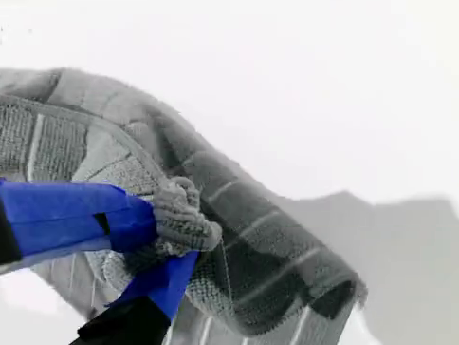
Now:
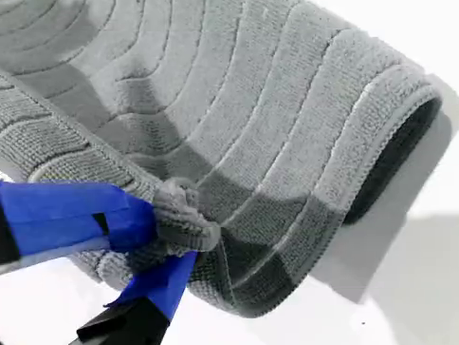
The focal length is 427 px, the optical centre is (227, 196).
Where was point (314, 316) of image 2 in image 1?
out of view
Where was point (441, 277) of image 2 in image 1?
out of view
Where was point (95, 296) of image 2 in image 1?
out of view
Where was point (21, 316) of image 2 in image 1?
out of view
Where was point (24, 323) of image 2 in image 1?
out of view
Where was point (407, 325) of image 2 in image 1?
out of view
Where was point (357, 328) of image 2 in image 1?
out of view
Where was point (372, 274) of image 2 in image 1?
out of view
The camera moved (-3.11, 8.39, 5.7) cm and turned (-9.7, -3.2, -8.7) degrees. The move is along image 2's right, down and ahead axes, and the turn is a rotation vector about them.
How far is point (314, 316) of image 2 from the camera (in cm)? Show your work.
Match in image 1: out of view, so can't triangulate
Estimated depth ≈ 22.8 cm
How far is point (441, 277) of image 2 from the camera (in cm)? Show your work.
Match in image 1: out of view, so can't triangulate
Estimated depth ≈ 17.7 cm
